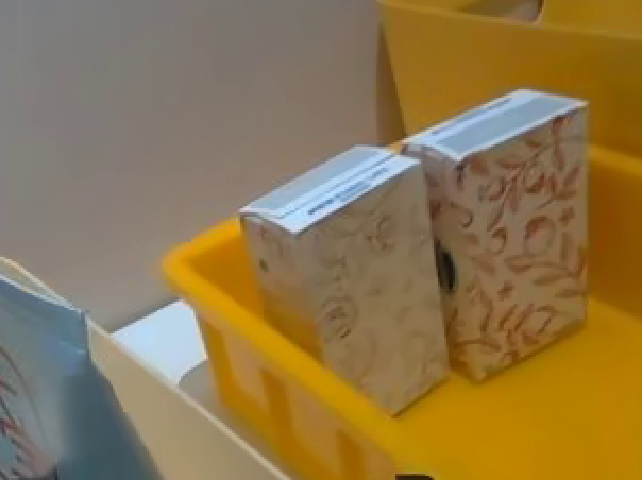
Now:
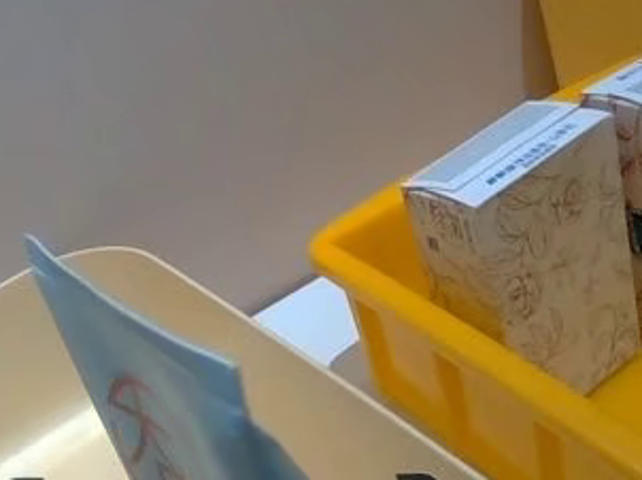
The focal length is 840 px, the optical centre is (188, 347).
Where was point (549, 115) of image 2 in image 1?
[370, 159]
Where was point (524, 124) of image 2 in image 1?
[348, 165]
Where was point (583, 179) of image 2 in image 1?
[395, 217]
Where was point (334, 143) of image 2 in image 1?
[200, 174]
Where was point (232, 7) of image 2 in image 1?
[107, 40]
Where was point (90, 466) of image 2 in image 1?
out of view
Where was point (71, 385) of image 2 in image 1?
out of view
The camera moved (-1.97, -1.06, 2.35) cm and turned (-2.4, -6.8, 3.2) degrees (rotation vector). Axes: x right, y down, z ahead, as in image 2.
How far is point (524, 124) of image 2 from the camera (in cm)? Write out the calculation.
Match in image 1: (348, 165)
Lens distortion: small
Corrected for the turn = (348, 165) rotated by (2.4, 6.8, -3.2) degrees = (444, 110)
Disparity in x = 444 - 524 = -80 px
Pixels from centre = 444 - 188 = 256 px
Depth = (focal length * move right - pixels from centre * move ahead) / disparity = (840 * (-1.97) - 256 * 2.35) / (-80) = (-1654.8 - 601.6) / (-80) = -2256.4 / (-80) = 28.2 cm
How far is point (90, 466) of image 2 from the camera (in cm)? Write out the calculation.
Match in image 1: out of view, so can't triangulate
Depth: about 38.0 cm
